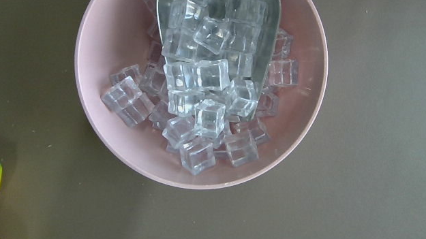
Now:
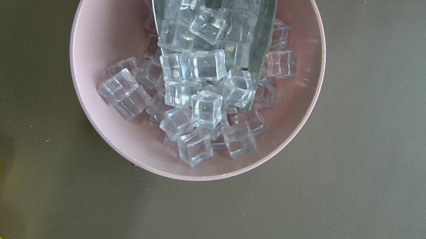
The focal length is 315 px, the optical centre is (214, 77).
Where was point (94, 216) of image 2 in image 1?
[95, 222]
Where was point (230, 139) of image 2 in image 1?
[232, 148]
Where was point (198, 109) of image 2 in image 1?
[201, 118]
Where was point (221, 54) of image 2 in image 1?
[224, 64]
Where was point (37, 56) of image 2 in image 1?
[41, 62]
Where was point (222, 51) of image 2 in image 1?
[225, 61]
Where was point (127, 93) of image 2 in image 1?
[130, 101]
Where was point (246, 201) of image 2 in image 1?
[247, 209]
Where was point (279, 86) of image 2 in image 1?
[281, 94]
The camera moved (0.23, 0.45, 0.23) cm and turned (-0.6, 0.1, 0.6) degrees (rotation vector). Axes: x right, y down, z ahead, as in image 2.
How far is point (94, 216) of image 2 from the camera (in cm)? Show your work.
Same point in image 1: (95, 222)
Lens distortion: small
With the camera's turn undone = (95, 222) rotated by (0.6, -0.1, -0.6) degrees = (96, 219)
Disparity in y = 219 - 216 = 3 px, too small to triangulate
Depth ≈ 34.3 cm
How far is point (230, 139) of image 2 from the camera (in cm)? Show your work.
Same point in image 1: (232, 148)
Lens distortion: small
With the camera's turn undone = (232, 148) rotated by (0.6, -0.1, -0.6) degrees = (232, 144)
Disparity in y = 144 - 139 = 5 px, too small to triangulate
Depth ≈ 27.2 cm
